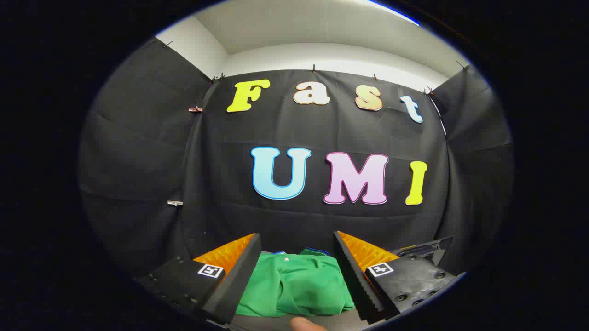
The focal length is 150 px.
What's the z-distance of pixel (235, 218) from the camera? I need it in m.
~0.773m

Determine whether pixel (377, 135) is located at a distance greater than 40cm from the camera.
Yes

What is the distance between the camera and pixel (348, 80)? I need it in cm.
~87.5cm

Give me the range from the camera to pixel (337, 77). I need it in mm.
~885mm

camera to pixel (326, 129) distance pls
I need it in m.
~0.828m

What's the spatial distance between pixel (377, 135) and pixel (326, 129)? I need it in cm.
~32.8cm

